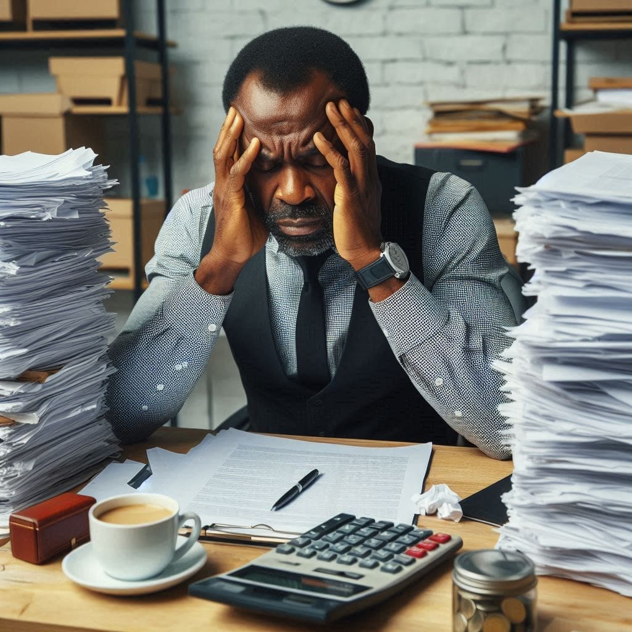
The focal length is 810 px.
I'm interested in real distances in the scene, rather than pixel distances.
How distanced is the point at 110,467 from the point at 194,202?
647 mm

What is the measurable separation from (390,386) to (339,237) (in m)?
0.31

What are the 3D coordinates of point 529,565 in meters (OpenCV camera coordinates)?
(0.15, 0.18, 0.59)

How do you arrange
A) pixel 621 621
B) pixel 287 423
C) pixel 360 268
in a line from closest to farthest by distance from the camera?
pixel 621 621, pixel 360 268, pixel 287 423

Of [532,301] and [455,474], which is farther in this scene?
[532,301]

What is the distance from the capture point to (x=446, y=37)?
121 inches

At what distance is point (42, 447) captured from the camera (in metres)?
0.92

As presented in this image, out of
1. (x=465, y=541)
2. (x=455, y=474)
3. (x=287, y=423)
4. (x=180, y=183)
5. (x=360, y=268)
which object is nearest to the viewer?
(x=465, y=541)

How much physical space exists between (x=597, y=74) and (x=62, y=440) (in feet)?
8.58

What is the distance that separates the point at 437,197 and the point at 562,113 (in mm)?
1337

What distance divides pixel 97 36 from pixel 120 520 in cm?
269

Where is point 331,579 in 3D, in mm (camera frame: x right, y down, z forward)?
(13, 211, 651)

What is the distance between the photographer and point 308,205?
4.06 ft

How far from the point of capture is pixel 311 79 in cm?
121

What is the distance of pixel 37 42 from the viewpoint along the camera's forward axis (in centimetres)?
317

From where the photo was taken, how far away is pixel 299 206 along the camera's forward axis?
1233 mm

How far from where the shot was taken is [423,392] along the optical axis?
116 centimetres

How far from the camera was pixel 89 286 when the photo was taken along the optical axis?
3.30 ft

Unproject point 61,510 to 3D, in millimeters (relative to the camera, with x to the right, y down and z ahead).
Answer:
(-245, 187, 780)

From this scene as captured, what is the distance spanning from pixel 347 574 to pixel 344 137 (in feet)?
2.37

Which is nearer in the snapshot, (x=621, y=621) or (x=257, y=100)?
(x=621, y=621)

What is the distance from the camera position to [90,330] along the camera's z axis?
100cm

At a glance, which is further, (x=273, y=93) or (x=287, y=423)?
(x=287, y=423)
